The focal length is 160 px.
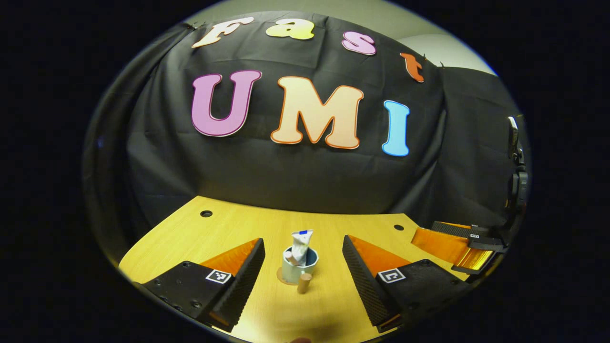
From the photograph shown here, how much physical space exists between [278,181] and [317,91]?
0.441 metres

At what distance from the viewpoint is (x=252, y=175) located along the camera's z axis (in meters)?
0.604

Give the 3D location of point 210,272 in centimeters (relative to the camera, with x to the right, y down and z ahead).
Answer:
(-5.9, 7.0, 6.2)

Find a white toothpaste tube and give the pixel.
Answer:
[301, 245]

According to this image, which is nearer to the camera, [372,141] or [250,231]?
[250,231]

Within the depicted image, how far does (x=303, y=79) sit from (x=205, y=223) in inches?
28.75

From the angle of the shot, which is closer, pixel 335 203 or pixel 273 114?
pixel 273 114

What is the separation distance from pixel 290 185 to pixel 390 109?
589 mm

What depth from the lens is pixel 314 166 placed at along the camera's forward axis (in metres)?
0.614

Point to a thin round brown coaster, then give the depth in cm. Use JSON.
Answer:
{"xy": [281, 279], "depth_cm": 30.7}

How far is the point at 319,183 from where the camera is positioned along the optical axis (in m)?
0.649

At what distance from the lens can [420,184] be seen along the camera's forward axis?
27.96 inches

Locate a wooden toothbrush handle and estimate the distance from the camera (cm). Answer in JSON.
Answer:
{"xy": [304, 283], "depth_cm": 24.0}

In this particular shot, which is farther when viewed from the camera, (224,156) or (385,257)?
(224,156)

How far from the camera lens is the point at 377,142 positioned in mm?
599

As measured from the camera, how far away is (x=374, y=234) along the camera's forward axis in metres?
0.581

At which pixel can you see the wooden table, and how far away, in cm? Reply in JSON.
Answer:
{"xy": [200, 238], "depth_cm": 38.3}

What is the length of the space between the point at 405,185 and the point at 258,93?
0.867 meters

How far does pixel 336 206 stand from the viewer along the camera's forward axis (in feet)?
2.317

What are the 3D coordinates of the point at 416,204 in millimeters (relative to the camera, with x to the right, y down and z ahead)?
(707, 211, 754)

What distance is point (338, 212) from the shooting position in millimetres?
724
